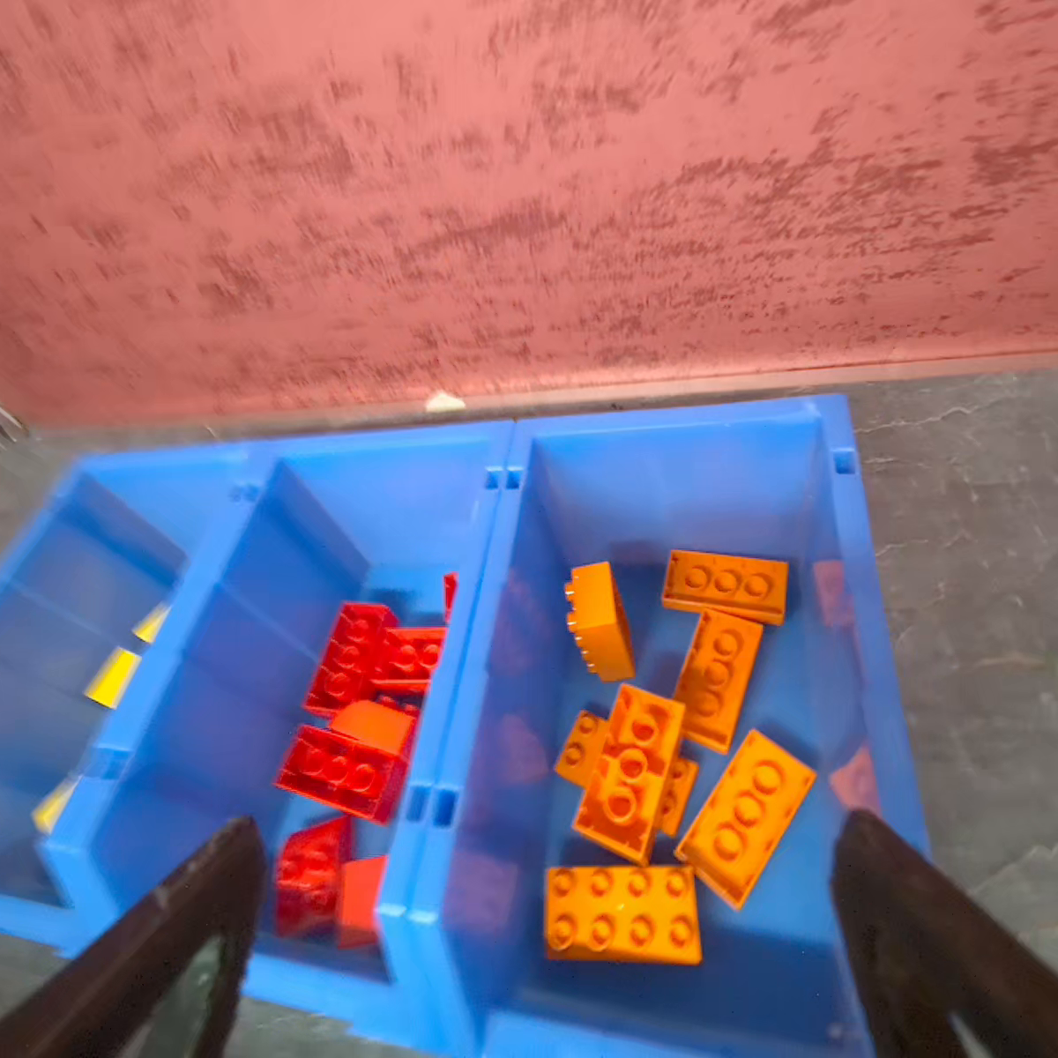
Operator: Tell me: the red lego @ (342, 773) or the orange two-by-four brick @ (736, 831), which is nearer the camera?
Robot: The orange two-by-four brick, by the look of it.
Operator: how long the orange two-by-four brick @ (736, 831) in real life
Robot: I'd say 6.5 cm.
